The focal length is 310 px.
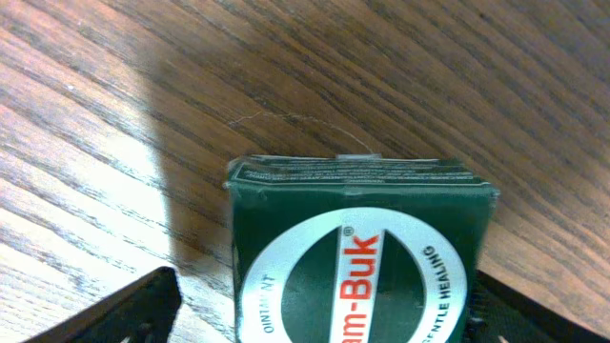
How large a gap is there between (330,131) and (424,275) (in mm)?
44

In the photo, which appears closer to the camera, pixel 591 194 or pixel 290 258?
pixel 290 258

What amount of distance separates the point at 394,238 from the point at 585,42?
75 millimetres

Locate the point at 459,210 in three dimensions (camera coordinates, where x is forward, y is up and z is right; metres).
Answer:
(0.068, -0.008, 0.034)

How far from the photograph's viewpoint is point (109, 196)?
0.092m

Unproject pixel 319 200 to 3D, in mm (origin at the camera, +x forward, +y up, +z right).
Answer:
(67, -6, 3)

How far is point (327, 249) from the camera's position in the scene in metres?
0.071

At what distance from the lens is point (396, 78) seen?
84mm

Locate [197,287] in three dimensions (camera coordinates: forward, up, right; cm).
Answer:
(10.5, -3.9, -3.7)

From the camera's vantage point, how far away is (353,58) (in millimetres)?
81

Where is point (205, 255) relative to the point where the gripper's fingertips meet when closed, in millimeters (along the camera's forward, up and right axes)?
(6, 6, -32)

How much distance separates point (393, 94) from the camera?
85 mm

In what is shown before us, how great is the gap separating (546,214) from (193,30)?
121mm

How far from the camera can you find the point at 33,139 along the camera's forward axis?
85 mm

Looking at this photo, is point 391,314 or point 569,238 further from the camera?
point 569,238

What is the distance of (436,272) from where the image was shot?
0.242 feet

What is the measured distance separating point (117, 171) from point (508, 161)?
0.117 m

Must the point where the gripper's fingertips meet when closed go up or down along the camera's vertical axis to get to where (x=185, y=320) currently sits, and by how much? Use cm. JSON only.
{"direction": "down", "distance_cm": 2.0}

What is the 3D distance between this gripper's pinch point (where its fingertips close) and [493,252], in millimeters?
66

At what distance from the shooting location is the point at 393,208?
68mm

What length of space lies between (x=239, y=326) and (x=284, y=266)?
0.070ft

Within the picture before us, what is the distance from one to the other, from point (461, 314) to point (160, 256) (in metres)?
0.090

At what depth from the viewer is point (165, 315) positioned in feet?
0.287

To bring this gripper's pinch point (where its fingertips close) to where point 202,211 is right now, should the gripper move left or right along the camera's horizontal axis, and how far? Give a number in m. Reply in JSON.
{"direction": "left", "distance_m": 0.031}
